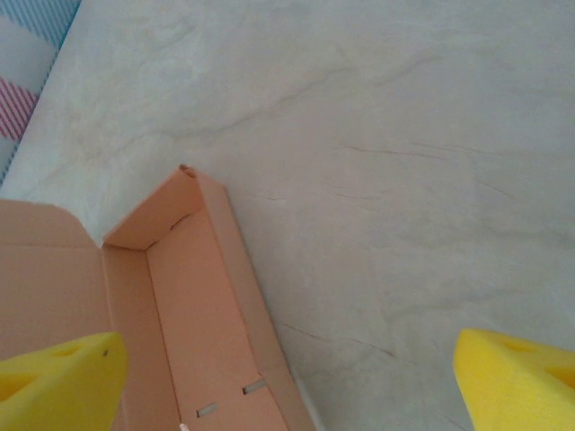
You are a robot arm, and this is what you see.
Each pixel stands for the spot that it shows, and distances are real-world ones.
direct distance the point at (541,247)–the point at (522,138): 6 centimeters
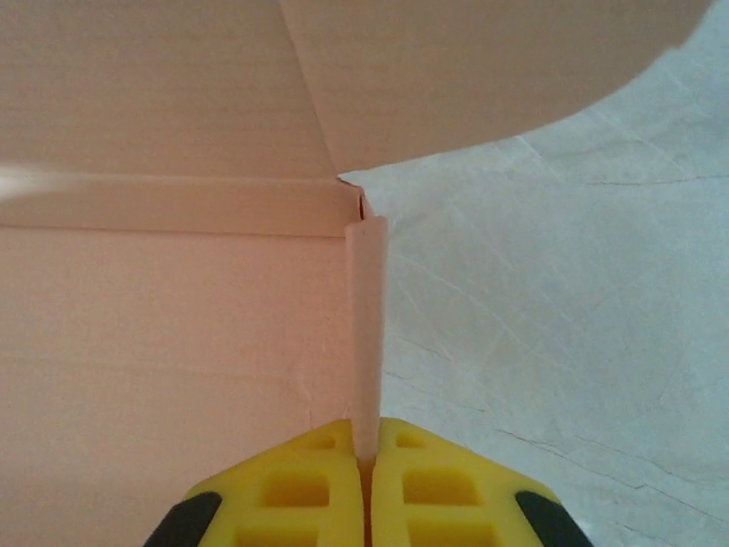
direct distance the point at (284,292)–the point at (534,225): 10 centimeters
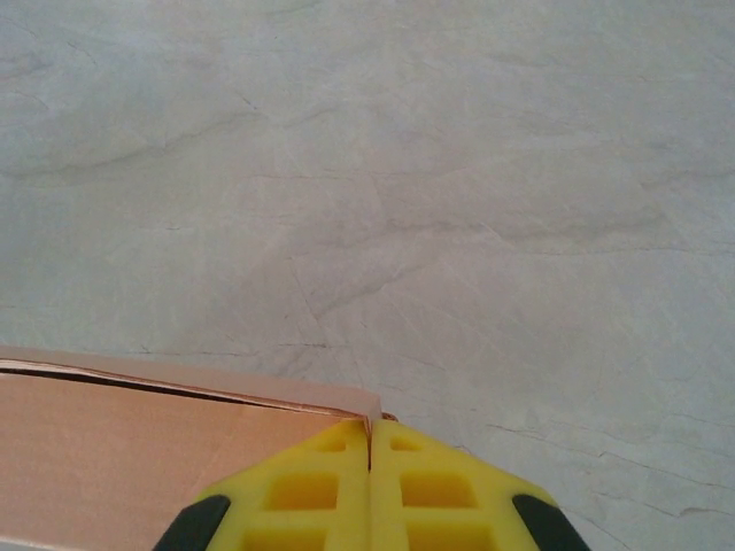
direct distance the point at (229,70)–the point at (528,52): 23 centimeters
